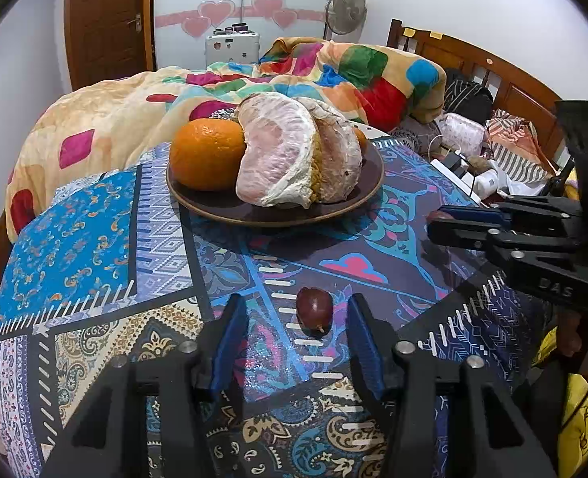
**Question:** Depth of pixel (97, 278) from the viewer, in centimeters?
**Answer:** 13.5 cm

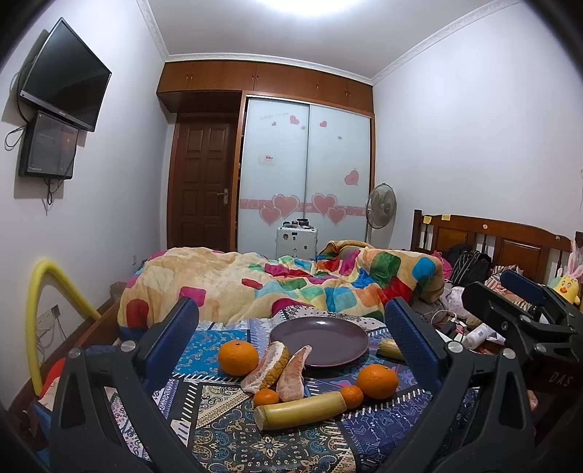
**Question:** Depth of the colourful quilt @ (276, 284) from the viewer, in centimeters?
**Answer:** 78.7 cm

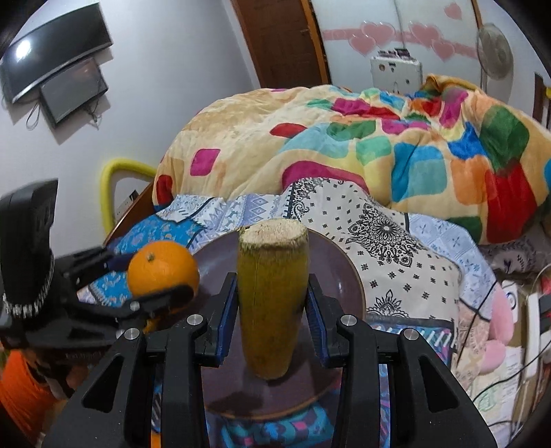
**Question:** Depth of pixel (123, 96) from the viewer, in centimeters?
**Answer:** 93.3 cm

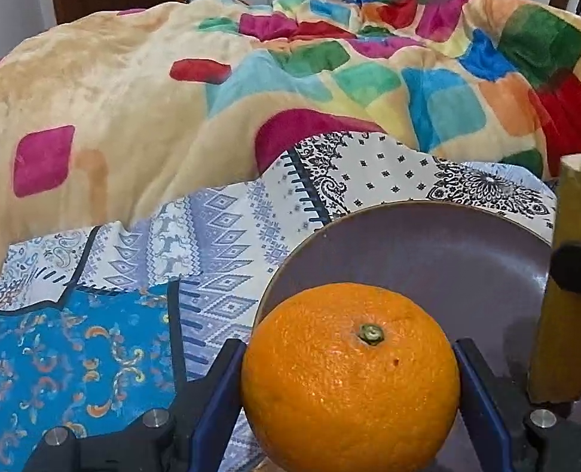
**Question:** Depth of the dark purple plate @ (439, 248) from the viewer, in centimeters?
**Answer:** 20.4 cm

